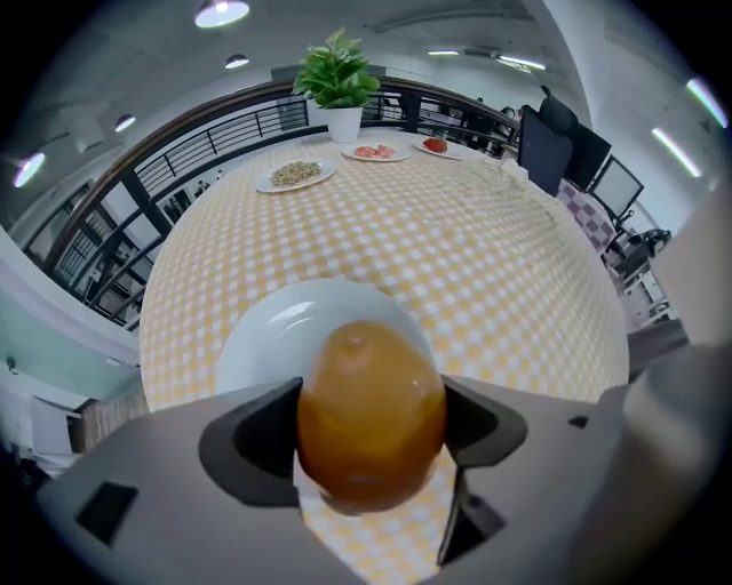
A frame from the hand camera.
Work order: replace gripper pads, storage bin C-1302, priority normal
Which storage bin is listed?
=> C-1302
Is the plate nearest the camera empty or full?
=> The nearest plate looks empty.
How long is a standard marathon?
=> About 42.2 kilometres
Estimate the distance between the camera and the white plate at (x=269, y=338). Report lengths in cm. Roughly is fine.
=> 13 centimetres.
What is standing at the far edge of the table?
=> A potted green plant
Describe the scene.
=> A gripper holds a rounded orange-brown object over a table with a yellow-and-white checked cloth. White plates, some with food on them, and a potted plant sit on the table. Behind it are a railing, ceiling lights and some office equipment.
